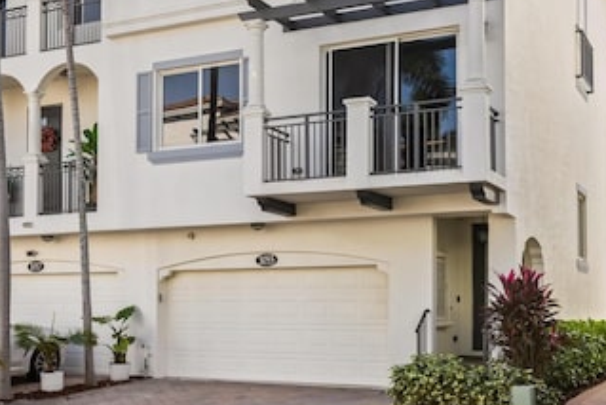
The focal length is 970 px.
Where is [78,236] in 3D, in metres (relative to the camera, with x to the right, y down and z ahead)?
(-4.28, 0.65, 18.49)

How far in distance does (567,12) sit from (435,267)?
6.99 meters

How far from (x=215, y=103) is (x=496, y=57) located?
5131 mm

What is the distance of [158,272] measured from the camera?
17976 millimetres

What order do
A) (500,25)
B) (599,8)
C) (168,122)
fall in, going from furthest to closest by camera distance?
1. (599,8)
2. (168,122)
3. (500,25)

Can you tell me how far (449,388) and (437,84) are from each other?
17.4 ft

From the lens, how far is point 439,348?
16.3m

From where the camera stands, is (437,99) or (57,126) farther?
(57,126)

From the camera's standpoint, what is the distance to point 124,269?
18412 millimetres

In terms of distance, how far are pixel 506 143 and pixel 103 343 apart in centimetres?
840

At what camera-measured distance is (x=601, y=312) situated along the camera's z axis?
22940 mm

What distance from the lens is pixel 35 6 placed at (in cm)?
1893

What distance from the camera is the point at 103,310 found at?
61.3 ft

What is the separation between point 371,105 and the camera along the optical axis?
48.4 feet

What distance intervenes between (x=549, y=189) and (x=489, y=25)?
3.99 meters

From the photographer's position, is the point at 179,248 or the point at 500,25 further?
the point at 179,248

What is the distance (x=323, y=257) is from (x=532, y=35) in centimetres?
520

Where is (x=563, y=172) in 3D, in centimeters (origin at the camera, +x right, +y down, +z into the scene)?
(501, -60, 1878)

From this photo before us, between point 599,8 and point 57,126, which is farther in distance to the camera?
point 599,8

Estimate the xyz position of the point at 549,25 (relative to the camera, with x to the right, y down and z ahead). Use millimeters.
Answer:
(4573, -3275, 17854)

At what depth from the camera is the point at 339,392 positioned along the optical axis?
15708mm

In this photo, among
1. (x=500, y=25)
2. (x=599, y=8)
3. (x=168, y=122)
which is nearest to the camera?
(x=500, y=25)

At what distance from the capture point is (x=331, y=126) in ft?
51.4
